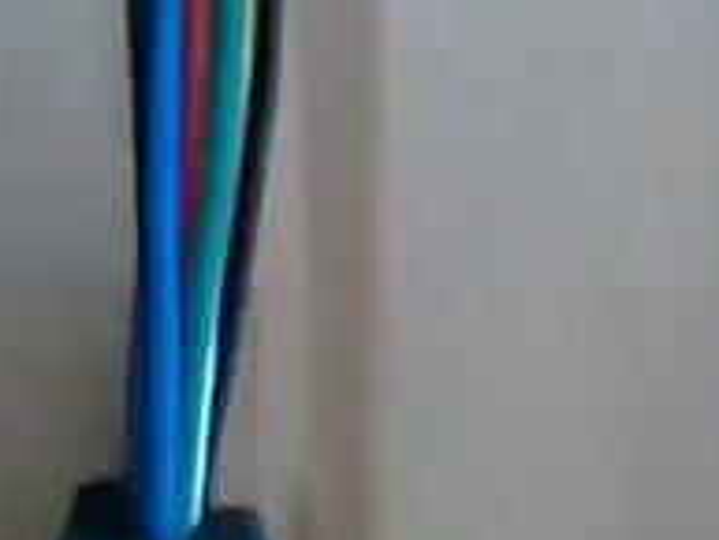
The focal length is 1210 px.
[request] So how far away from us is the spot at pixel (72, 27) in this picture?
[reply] Close to 10.5 centimetres.
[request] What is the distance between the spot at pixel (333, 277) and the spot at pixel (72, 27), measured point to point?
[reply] It's about 3.2 centimetres.
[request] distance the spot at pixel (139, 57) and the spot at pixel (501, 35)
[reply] Just about 3.3 centimetres.
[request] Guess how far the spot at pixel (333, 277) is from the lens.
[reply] Its depth is about 11.1 centimetres.
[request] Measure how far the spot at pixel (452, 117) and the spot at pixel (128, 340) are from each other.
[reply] Roughly 3.5 centimetres in a straight line.
